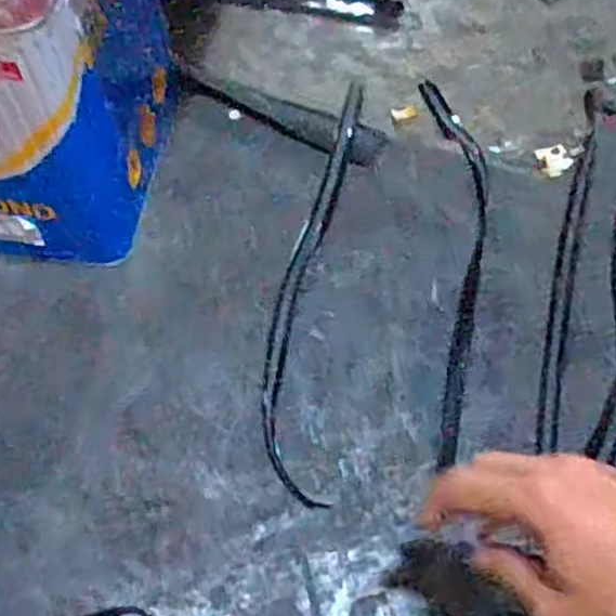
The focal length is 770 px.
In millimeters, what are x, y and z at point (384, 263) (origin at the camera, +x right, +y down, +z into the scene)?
(69, -40, 684)

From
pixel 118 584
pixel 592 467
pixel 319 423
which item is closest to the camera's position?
pixel 592 467

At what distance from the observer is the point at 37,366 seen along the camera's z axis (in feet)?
2.096

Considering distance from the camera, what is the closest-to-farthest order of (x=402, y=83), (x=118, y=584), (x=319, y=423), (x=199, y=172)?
(x=118, y=584) → (x=319, y=423) → (x=199, y=172) → (x=402, y=83)

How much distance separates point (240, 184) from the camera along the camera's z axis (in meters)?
0.712

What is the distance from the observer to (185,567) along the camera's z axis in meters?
0.555

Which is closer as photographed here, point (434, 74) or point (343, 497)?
point (343, 497)

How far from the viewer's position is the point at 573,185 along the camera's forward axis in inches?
28.65

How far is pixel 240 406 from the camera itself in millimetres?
620

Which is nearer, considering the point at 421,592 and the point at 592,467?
the point at 592,467

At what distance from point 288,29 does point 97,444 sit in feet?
1.639

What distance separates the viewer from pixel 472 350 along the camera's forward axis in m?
0.649

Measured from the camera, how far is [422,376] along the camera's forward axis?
639 mm

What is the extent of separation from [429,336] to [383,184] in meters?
0.157

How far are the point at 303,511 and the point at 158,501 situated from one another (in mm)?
110

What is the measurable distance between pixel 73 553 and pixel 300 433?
0.625 ft

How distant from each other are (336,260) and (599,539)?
0.391 meters

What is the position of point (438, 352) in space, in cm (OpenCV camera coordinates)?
(11.1, 3.8, 64.9)

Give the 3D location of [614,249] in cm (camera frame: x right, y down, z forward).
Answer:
(27.5, -5.3, 68.9)

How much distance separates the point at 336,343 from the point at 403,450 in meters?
0.107

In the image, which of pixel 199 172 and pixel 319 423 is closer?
pixel 319 423

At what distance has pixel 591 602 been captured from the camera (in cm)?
32.9

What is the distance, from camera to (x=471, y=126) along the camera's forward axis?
787 mm
